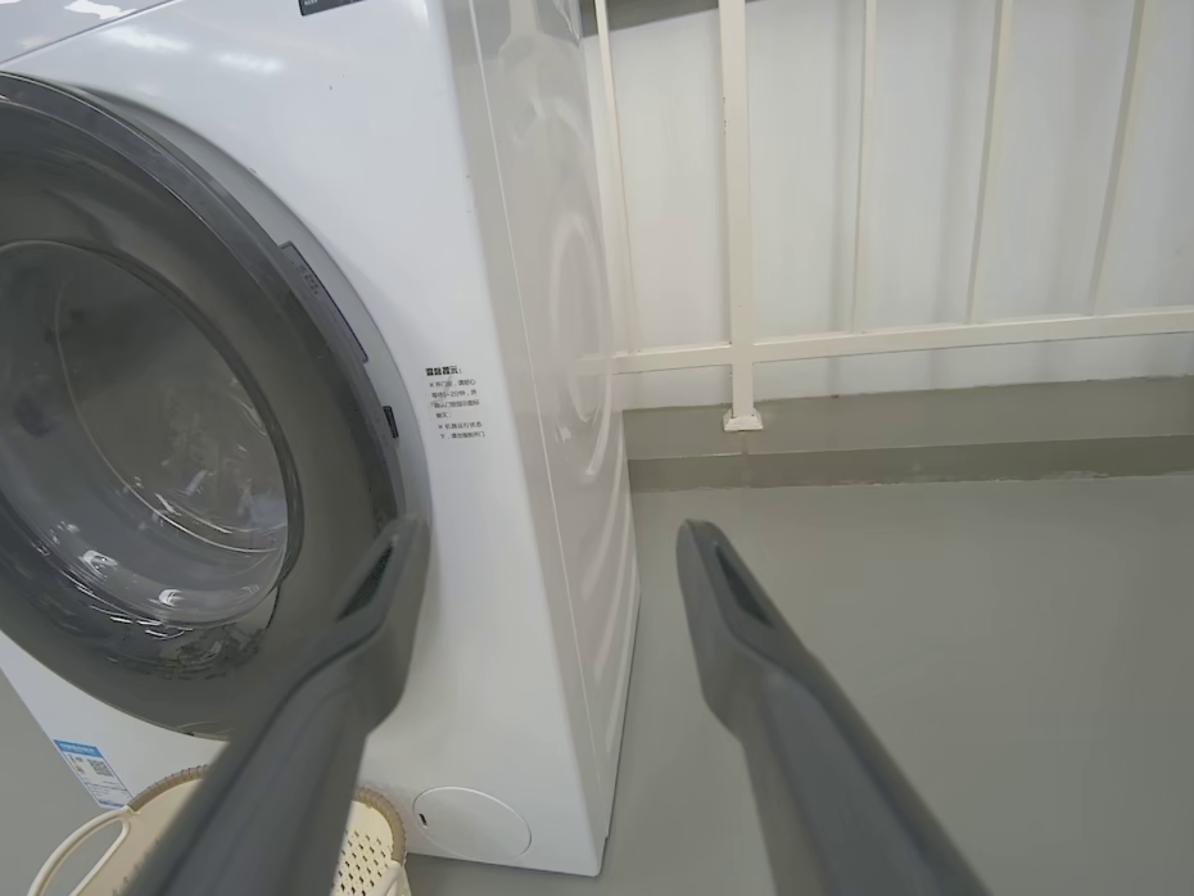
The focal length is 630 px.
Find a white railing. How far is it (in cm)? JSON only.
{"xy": [645, 358], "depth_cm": 110.6}
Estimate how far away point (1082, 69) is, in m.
0.870
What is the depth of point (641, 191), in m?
1.050
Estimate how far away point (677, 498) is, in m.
1.117
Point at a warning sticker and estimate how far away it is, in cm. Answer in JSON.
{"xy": [451, 387], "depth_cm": 36.6}
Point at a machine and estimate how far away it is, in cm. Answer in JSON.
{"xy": [166, 213], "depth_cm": 31.7}
